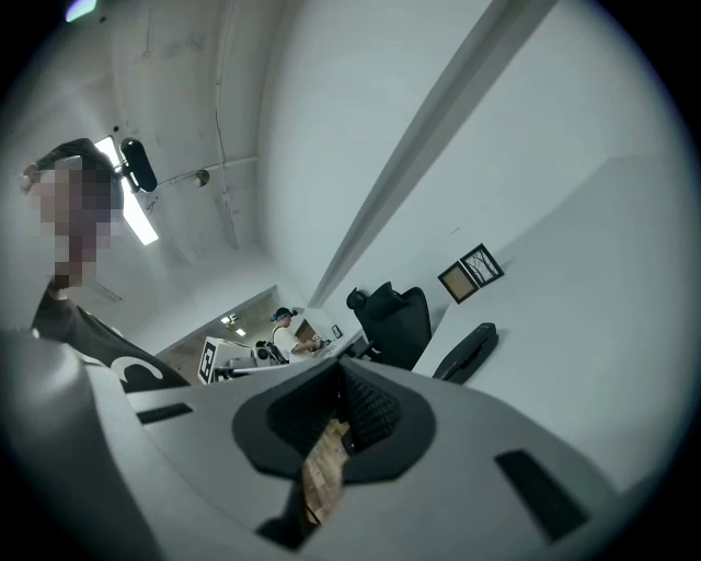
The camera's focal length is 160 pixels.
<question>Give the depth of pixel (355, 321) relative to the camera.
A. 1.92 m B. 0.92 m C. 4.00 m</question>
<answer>A</answer>
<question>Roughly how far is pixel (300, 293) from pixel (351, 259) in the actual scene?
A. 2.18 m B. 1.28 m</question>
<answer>B</answer>
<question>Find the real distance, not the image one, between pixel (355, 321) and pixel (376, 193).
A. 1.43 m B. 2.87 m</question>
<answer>A</answer>
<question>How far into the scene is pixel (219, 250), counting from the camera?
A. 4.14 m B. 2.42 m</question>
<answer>B</answer>
